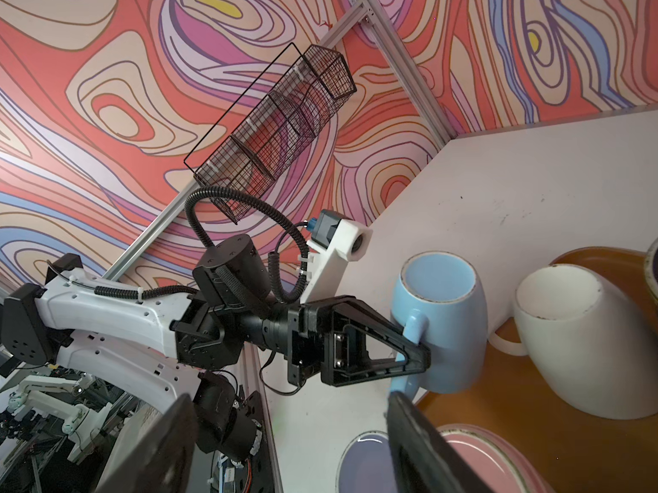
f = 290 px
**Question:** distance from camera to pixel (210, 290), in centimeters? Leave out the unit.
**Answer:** 28.9

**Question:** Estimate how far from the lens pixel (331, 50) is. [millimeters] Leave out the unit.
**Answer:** 663

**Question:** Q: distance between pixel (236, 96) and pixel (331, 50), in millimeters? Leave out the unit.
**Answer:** 242

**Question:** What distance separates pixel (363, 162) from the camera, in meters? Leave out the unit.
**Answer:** 0.785

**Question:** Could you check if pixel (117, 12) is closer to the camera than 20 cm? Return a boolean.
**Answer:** false

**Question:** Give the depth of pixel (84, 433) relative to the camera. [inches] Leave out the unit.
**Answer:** 37.5

